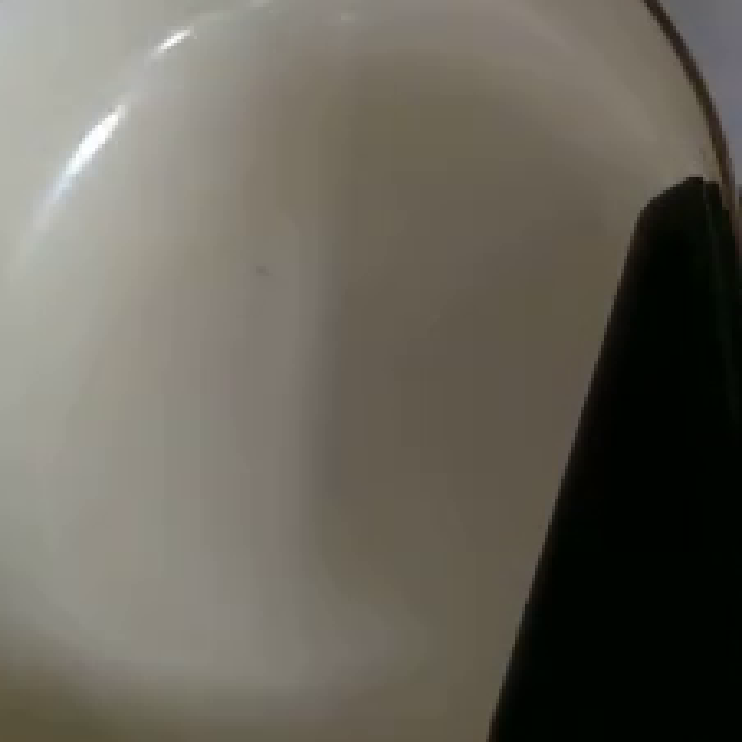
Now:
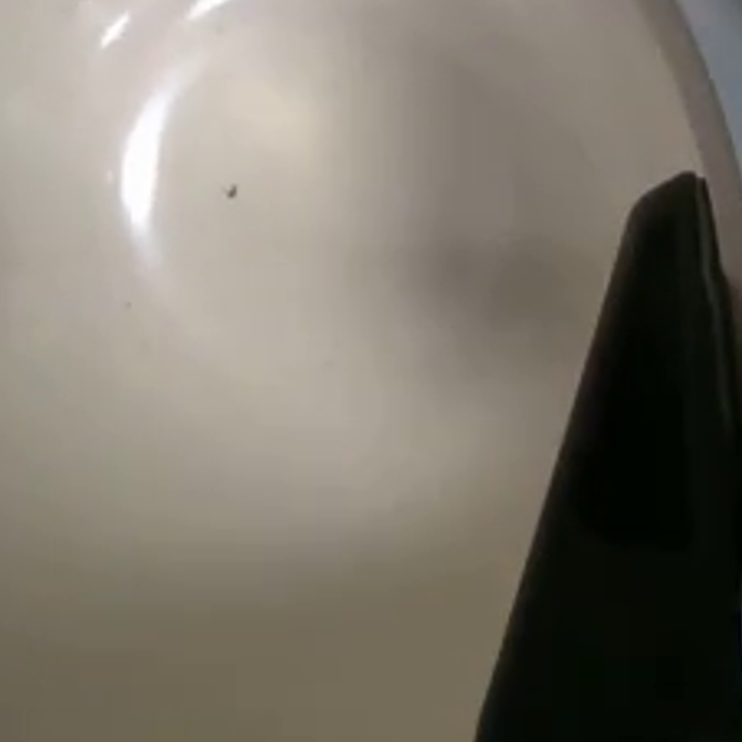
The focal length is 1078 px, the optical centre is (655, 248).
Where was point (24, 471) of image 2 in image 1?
out of view
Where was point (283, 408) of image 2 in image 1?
out of view
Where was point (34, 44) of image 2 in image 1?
out of view
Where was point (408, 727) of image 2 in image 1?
out of view
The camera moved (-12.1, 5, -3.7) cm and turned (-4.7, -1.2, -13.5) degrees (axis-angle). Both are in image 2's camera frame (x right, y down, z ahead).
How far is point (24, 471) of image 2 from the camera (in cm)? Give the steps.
In image 1: out of view, so can't triangulate
Estimated depth ≈ 17.8 cm
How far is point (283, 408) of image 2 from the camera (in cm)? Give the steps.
In image 1: out of view, so can't triangulate
Estimated depth ≈ 18.3 cm
